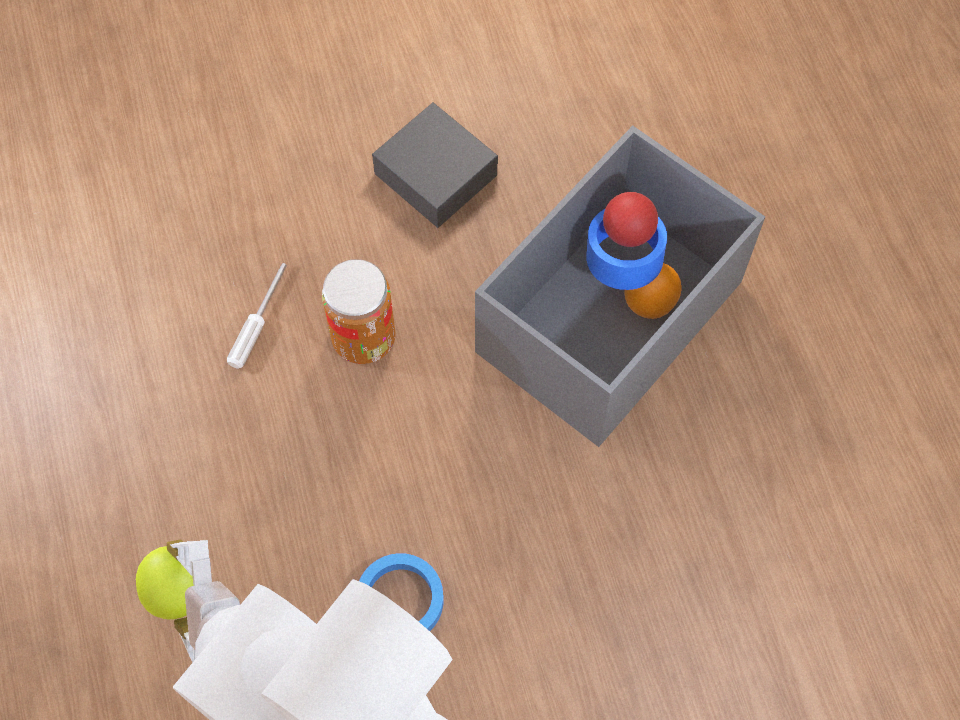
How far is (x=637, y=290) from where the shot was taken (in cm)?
176.8

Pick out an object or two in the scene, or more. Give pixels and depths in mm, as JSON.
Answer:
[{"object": "box", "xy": [435, 164], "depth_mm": 1858}, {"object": "jar", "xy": [359, 311], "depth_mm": 1672}]

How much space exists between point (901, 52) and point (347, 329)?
2.949 ft

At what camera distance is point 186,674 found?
1.254 metres

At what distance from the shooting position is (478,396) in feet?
5.836

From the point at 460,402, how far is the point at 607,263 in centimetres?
25.3

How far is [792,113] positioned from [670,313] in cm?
35.9

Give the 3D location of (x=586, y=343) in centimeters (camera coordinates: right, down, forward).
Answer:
(13.6, -2.1, 180.6)

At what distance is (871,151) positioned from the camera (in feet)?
6.323

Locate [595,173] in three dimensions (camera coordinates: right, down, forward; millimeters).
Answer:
(140, -226, 1717)

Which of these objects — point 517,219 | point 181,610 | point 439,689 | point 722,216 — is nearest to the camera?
point 181,610

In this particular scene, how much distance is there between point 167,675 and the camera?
163.6 centimetres

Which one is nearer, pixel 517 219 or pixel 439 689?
pixel 439 689

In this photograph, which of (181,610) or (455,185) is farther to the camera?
(455,185)

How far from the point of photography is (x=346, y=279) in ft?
5.541

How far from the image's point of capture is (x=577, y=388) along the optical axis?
165.3 centimetres

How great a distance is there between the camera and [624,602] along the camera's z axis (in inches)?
65.79

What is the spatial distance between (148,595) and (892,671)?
0.846m
